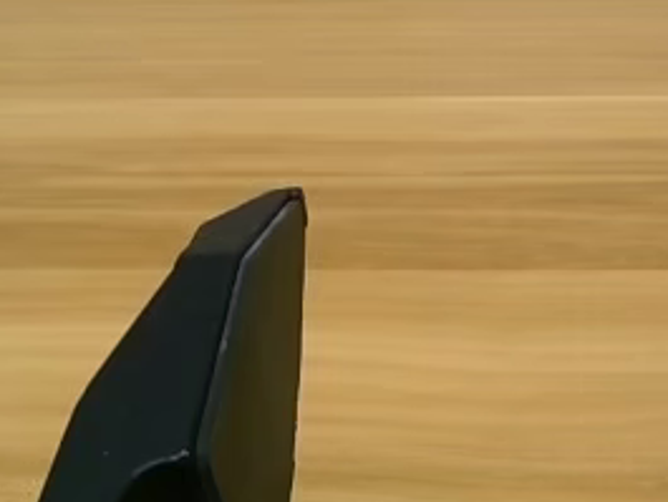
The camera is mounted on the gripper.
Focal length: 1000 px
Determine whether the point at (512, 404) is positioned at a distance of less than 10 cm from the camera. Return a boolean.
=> False
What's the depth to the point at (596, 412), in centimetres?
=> 21.0 cm
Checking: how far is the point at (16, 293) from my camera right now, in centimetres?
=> 26.1 cm
